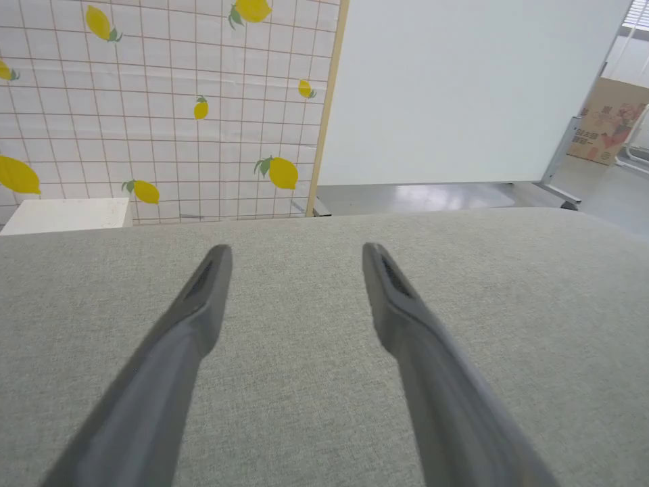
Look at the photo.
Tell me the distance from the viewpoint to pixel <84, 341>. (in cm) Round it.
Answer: Roughly 18 cm from the viewpoint.
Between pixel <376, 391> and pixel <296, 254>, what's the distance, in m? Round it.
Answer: About 0.13 m apart.
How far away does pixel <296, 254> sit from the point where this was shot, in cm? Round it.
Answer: Estimated at 29 cm.
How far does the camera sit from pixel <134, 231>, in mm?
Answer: Roughly 286 mm from the viewpoint.
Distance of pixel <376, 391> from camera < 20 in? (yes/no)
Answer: Yes
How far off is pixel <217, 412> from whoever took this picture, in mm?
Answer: It's 167 mm away.
